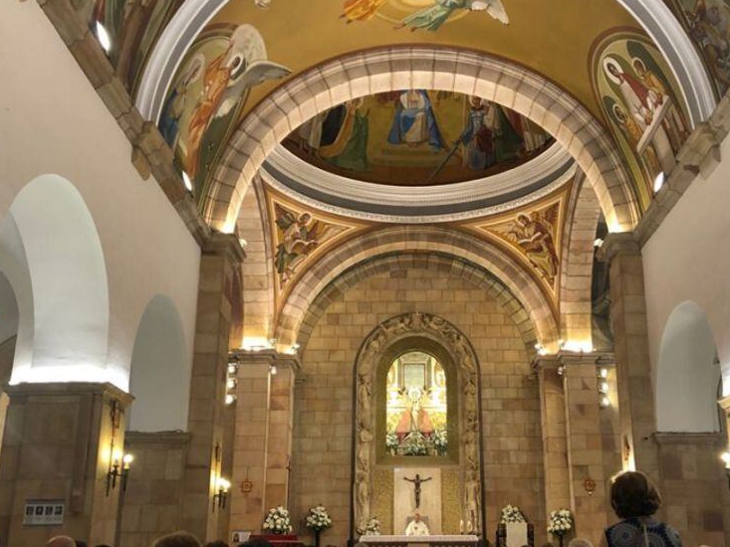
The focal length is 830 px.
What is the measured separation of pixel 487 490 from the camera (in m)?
18.9

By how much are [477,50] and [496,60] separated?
0.33 m

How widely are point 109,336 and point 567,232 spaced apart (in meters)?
11.2

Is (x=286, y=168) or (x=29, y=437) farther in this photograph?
(x=286, y=168)

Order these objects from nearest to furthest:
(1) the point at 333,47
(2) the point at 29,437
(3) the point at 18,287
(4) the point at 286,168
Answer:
1. (2) the point at 29,437
2. (3) the point at 18,287
3. (1) the point at 333,47
4. (4) the point at 286,168

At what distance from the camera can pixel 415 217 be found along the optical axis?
19.1 metres

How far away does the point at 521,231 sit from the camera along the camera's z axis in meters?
18.3

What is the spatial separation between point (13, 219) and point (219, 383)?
13.6ft

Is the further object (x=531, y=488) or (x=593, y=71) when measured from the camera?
(x=531, y=488)

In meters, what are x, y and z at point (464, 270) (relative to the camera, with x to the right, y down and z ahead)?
(2.45, -0.08, 20.24)

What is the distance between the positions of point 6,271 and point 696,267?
318 inches

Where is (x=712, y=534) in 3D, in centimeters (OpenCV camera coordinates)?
(434, 327, 1006)

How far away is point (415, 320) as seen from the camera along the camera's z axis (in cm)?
2048

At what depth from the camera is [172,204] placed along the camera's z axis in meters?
10.5

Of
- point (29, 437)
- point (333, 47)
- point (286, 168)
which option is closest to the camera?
point (29, 437)

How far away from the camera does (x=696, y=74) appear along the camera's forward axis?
9237 millimetres

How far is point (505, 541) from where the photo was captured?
16904 millimetres

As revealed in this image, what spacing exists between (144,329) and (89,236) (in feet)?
9.97

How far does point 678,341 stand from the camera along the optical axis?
10671 mm

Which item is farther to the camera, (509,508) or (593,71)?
(509,508)

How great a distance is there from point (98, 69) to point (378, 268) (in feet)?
42.7

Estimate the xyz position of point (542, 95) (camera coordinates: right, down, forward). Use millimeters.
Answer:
(2676, -2676, 12473)

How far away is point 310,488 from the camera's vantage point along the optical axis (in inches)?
757
